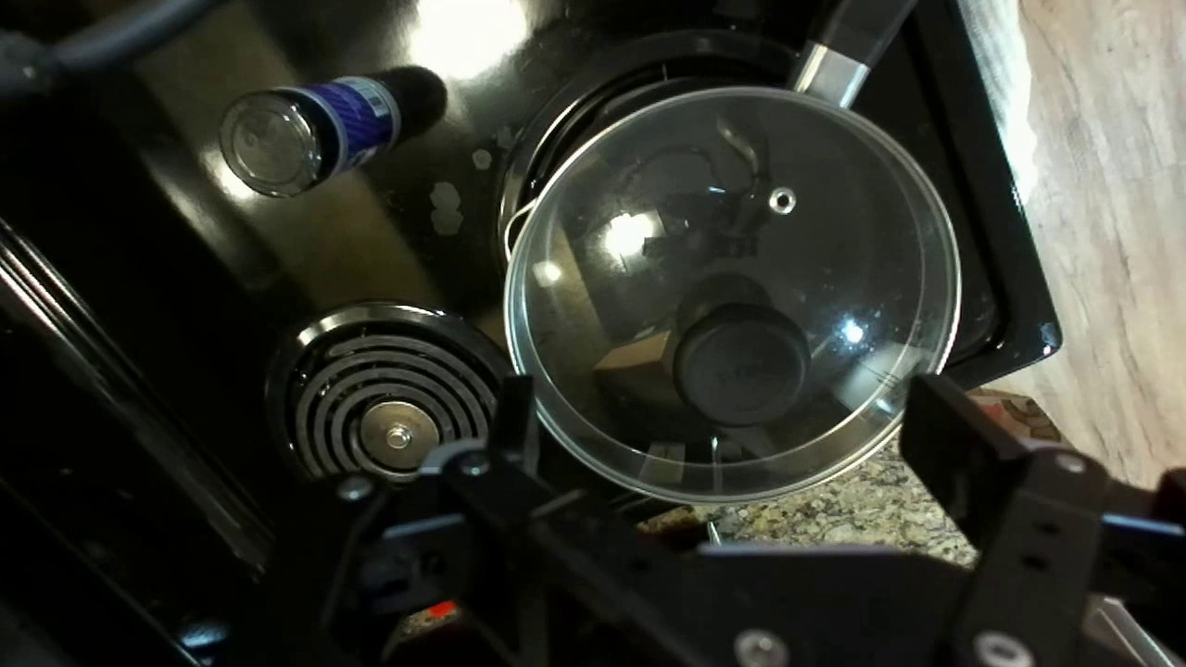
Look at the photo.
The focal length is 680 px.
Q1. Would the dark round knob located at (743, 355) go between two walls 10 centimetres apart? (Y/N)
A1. Y.

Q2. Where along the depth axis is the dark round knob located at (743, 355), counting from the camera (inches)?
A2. 10.2

